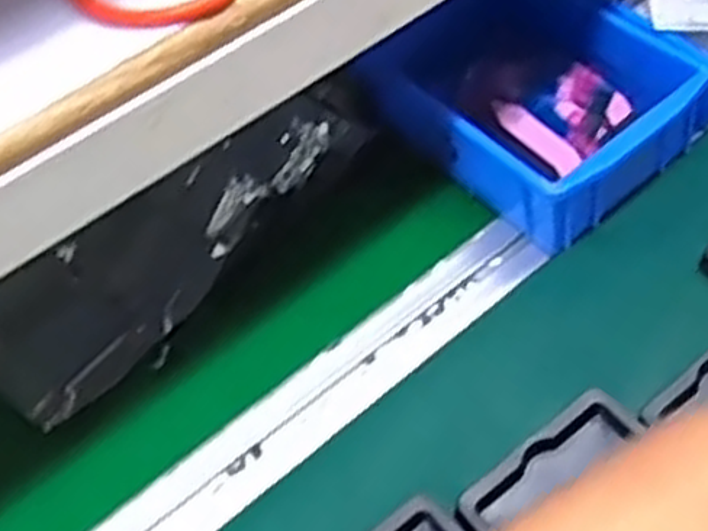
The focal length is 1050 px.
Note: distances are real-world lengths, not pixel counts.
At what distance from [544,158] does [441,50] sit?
0.295 feet

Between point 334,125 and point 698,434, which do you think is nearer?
point 698,434

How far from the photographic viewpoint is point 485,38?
0.633 meters

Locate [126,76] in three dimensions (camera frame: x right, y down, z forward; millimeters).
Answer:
(-82, -69, 388)

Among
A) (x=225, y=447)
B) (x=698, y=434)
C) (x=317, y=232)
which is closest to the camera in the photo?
(x=698, y=434)

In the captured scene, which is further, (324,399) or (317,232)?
(317,232)

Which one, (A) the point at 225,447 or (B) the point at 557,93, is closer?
(A) the point at 225,447

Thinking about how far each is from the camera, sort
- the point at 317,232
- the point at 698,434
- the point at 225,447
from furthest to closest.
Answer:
1. the point at 317,232
2. the point at 225,447
3. the point at 698,434

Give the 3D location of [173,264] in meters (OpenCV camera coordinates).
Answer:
(-0.098, -0.002, 0.599)

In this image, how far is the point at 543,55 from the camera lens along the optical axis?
64.2 cm

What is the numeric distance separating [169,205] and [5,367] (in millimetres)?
120

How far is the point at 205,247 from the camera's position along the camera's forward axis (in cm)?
59.8

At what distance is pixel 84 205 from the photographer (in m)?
0.621

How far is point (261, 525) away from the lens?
53.1 cm

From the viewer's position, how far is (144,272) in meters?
0.603

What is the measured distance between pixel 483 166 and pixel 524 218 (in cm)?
3.7

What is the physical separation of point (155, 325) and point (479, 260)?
179 millimetres

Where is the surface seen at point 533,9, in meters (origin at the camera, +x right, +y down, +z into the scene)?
(0.112, -0.160, 0.641)

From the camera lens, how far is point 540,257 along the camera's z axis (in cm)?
58.4

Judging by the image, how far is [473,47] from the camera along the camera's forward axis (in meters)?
0.631

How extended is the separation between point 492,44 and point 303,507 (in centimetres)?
29.2

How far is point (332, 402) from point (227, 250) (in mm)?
106

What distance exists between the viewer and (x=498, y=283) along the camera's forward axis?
583mm
